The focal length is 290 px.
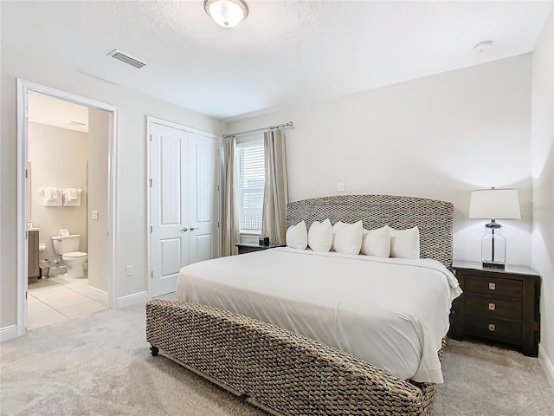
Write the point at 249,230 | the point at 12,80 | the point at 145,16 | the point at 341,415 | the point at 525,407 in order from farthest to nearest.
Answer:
1. the point at 249,230
2. the point at 12,80
3. the point at 145,16
4. the point at 525,407
5. the point at 341,415

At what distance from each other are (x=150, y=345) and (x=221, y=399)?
102cm

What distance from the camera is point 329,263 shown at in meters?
2.52

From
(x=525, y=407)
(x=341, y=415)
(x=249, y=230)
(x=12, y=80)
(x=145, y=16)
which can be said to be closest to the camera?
(x=341, y=415)

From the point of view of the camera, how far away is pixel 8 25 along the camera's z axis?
7.65 feet

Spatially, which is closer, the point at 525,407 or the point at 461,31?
the point at 525,407

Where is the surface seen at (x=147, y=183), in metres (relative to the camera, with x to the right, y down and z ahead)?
(-1.70, -0.32, 3.81)

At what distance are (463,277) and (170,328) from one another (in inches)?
99.4

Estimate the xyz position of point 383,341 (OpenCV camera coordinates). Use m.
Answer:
(0.52, 0.64, 1.40)

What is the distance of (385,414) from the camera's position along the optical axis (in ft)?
4.00

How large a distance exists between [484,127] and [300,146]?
83.6 inches

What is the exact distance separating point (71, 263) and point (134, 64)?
3.68m

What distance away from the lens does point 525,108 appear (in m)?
2.73

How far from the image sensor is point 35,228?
5074 mm

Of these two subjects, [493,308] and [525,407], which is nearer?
[525,407]

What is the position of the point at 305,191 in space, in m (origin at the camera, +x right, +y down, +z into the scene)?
(0.41, -0.23, 4.09)

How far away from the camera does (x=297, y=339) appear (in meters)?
1.52

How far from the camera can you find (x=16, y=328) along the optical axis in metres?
2.70

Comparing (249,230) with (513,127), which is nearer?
(513,127)

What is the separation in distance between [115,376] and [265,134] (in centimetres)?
337

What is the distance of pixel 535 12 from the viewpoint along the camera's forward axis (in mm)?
2141

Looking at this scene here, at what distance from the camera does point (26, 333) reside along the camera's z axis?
109 inches

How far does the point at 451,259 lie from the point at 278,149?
2.56m
